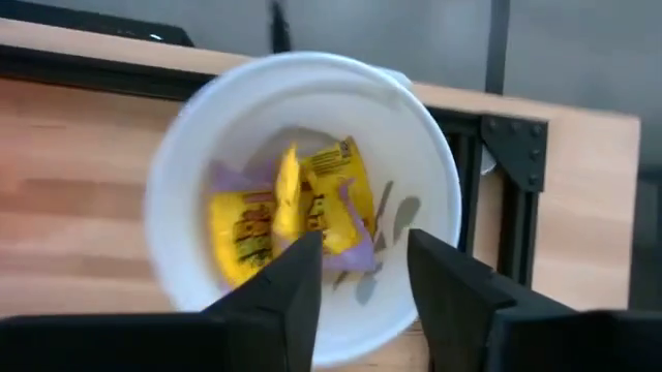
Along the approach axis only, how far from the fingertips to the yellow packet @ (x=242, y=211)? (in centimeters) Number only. 7.9
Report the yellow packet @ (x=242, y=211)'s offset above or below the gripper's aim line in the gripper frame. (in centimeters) 2.5 down
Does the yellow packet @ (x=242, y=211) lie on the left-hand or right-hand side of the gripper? left
